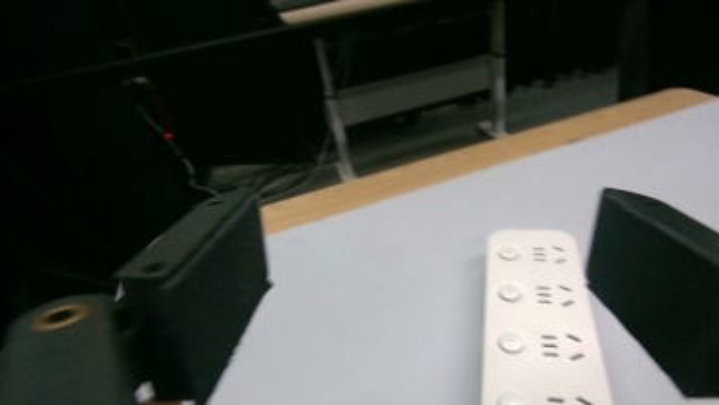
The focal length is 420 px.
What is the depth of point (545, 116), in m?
2.278
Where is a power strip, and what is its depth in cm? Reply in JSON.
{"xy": [547, 402], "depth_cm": 22.5}
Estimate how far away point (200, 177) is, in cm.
216.1
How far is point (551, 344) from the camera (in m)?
0.254
